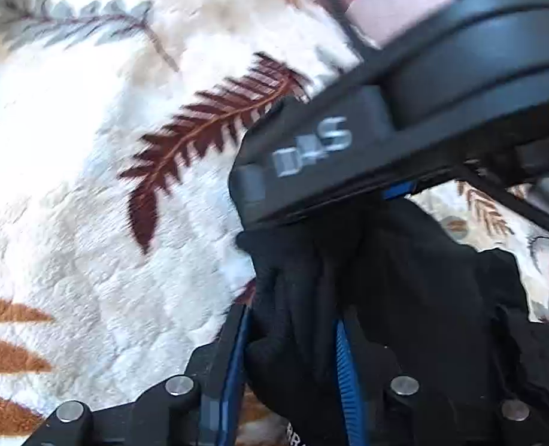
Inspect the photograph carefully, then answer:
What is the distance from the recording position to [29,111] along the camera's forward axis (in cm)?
13.0

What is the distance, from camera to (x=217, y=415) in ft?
0.241

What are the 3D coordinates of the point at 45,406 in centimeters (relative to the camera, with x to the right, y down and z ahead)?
(-7.1, 5.6, 8.7)

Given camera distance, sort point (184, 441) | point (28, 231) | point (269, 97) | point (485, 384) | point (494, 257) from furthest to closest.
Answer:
point (494, 257), point (269, 97), point (485, 384), point (28, 231), point (184, 441)

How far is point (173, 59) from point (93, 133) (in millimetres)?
90

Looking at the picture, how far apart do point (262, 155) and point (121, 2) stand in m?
0.192

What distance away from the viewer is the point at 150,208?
0.147m

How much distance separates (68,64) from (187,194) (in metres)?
0.094

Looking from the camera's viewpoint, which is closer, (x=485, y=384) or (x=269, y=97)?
(x=485, y=384)

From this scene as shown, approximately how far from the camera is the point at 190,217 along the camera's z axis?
0.158 metres

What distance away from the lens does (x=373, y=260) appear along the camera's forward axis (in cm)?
17.4

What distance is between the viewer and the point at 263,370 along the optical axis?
113mm

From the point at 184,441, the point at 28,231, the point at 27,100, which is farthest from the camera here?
the point at 27,100

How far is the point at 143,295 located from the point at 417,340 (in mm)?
133

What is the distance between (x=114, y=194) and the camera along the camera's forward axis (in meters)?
0.139

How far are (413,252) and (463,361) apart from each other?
72mm

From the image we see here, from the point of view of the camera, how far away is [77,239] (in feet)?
0.394

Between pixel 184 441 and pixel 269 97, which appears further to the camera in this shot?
pixel 269 97

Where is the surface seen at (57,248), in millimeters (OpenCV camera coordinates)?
(-76, 9, 114)

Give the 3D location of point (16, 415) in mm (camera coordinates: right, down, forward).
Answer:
(-79, 58, 80)

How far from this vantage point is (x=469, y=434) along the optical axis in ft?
0.204

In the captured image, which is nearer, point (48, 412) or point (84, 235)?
point (48, 412)

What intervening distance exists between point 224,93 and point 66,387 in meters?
0.187
